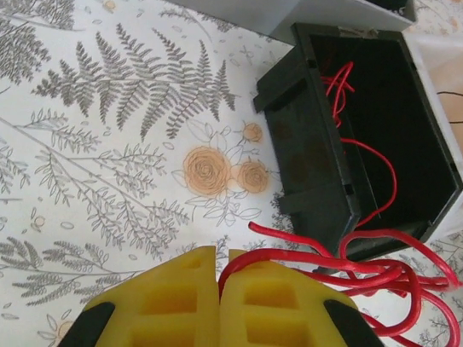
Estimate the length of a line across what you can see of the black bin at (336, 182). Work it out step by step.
Real span ≈ 12.9 cm
Opposite edges: (276, 153), (432, 114)
Span in pixels = √((432 − 276)² + (153 − 114)²) = 161 px
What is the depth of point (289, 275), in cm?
7.3
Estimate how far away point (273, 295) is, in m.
0.073
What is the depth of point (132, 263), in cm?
22.1
